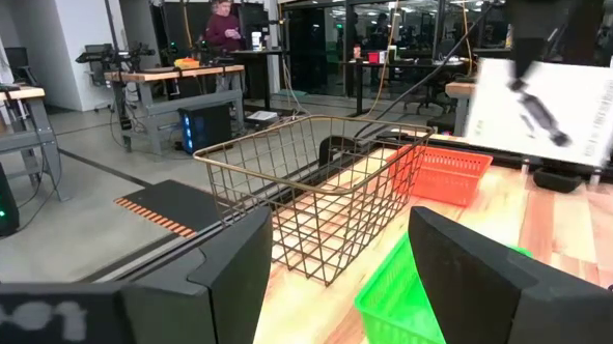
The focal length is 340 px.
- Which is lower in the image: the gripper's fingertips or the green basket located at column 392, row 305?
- In the image, the green basket located at column 392, row 305 appears lower than the gripper's fingertips.
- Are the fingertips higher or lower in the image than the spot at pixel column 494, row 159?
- In the image, the fingertips appear lower than the spot at pixel column 494, row 159.
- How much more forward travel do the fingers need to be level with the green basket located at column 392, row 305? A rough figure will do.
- Roughly 6 in ahead of the tips.
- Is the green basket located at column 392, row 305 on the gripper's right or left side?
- Hmm, right.
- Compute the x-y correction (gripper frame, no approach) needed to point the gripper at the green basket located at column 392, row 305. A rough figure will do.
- You'd move 2 in to the right and 7 in down.
